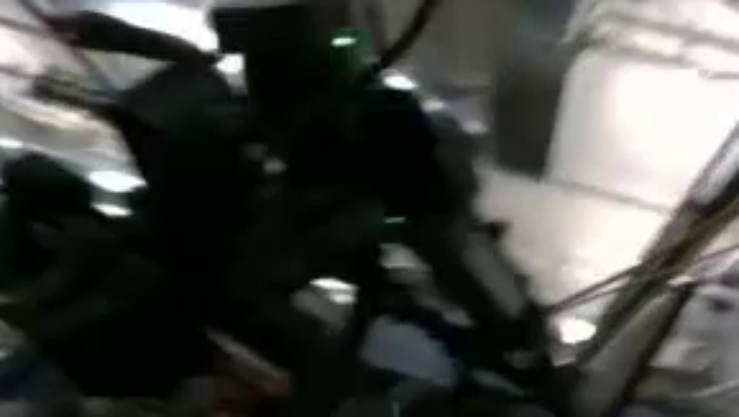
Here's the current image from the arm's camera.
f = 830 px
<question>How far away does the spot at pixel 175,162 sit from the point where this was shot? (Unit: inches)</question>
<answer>12.3 inches</answer>
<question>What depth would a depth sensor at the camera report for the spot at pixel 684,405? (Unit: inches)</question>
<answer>190.9 inches</answer>
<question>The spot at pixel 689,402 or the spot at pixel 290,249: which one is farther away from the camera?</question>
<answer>the spot at pixel 689,402</answer>
